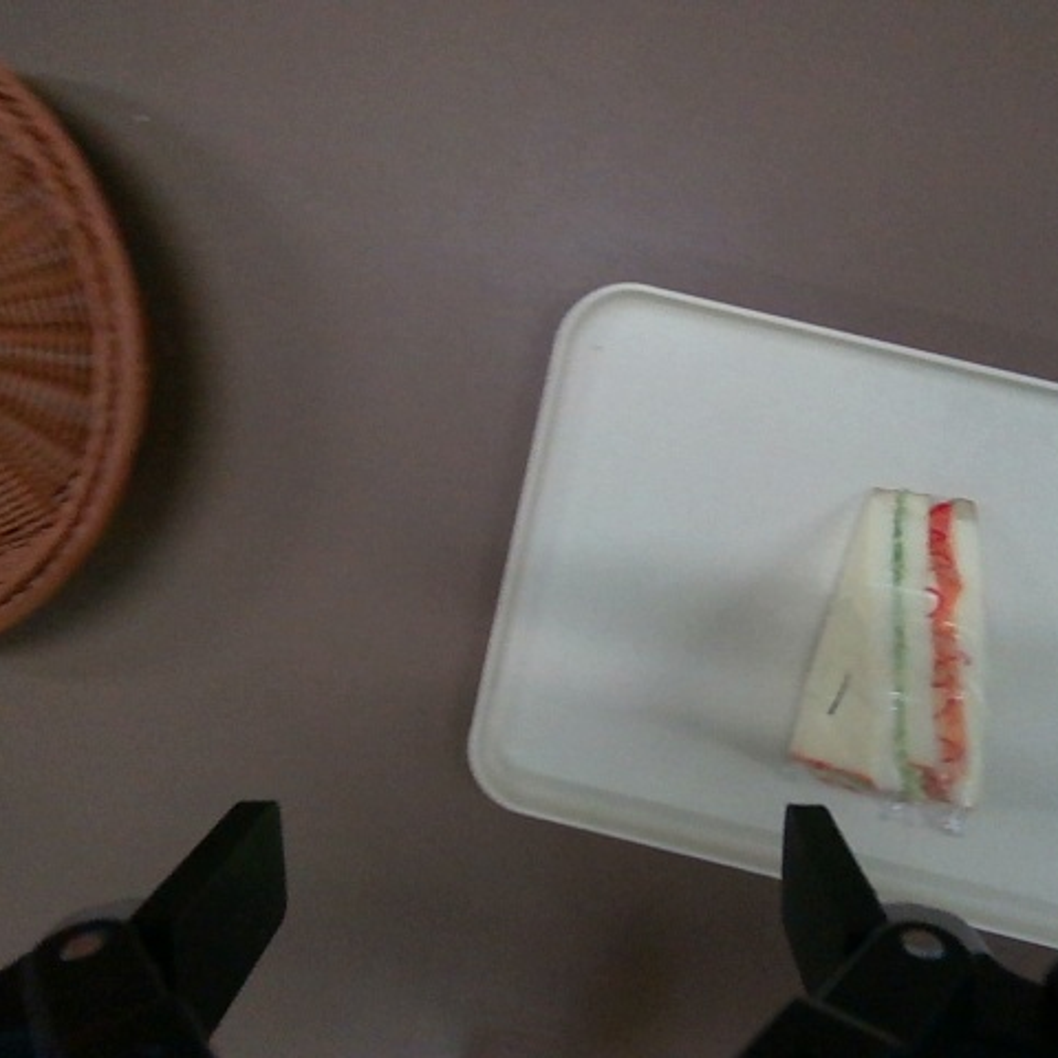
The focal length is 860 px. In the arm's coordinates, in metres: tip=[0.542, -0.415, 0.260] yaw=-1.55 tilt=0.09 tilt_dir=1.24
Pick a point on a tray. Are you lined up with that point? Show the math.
Tray: pixel (664, 574)
Going straight down, the gripper lands at: (620, 576)
Gap right in the image ≈ 0.021 m
Gap up in the image ≈ 0.001 m
Image right, in the arm's axes = (cos(yaw), sin(yaw)) = (cos(-1.55), sin(-1.55)) = (0.021, -1.000)
Image up, in the arm's axes = (-sin(yaw), cos(yaw)) = (1.000, 0.021)
Move = gap right × image right + gap up × image up = 0.021 × (0.021, -1.000) + 0.001 × (1.000, 0.021) = (0.001, -0.021) m
Target = tip + move = (0.542, -0.415) + (0.001, -0.021) = (0.543, -0.436) m
Length of the move = √(0.001² + (-0.021)²) = 0.021 m
Lined up (within 0.02 m)? 0.021 ≥ 0.02, so no
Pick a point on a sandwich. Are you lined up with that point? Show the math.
Sandwich: pixel (895, 653)
Going straight down, the gripper lands at: (620, 576)
Gap right in the image ≈ 0.120 m
Gap up in the image ≈ -0.026 m
Image right, in the arm's axes = (cos(yaw), sin(yaw)) = (cos(-1.55), sin(-1.55)) = (0.021, -1.000)
Image up, in the arm's axes = (-sin(yaw), cos(yaw)) = (1.000, 0.021)
Move = gap right × image right + gap up × image up = 0.120 × (0.021, -1.000) + (-0.026) × (1.000, 0.021) = (-0.023, -0.121) m
Target = tip + move = (0.542, -0.415) + (-0.023, -0.121) = (0.519, -0.536) m
Length of the move = √((-0.023)² + (-0.121)²) = 0.123 m
Lined up (within 0.02 m)? 0.123 ≥ 0.02, so no
